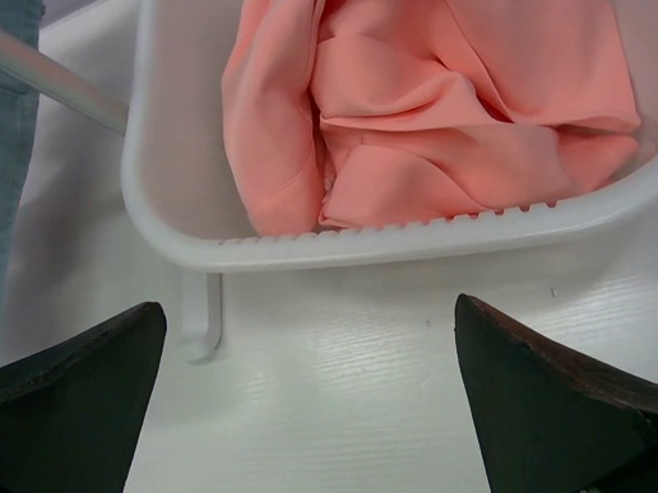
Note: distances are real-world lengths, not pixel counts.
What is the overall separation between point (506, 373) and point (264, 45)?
25.0 cm

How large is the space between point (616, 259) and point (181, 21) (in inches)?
14.18

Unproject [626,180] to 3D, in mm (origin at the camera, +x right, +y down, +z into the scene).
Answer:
(132, -29, 223)

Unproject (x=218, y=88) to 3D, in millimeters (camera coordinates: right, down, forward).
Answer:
(-90, -130, 411)

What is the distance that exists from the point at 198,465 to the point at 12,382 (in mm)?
374

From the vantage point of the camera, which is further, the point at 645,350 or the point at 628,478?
the point at 645,350

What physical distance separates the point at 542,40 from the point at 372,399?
0.272 meters

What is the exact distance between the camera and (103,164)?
542mm

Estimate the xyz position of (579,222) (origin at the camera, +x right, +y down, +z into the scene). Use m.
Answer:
(0.111, -0.011, 0.224)

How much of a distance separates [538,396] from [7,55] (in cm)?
34.1

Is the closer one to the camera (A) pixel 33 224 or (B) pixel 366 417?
(B) pixel 366 417

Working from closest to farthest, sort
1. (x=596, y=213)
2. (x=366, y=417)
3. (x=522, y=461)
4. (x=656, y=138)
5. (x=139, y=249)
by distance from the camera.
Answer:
(x=522, y=461) < (x=596, y=213) < (x=656, y=138) < (x=366, y=417) < (x=139, y=249)

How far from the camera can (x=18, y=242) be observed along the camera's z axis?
56.5 cm

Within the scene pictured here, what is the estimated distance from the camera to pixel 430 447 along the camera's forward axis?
358mm

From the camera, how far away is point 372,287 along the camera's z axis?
0.400m

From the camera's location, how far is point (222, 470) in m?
0.410

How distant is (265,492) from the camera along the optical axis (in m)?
0.393

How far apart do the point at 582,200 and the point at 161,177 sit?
0.842 feet

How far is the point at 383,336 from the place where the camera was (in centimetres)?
38.8

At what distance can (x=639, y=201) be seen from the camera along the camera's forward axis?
0.708 feet

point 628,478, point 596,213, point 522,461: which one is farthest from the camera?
point 596,213

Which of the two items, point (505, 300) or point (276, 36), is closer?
point (276, 36)

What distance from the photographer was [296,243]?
0.269 m
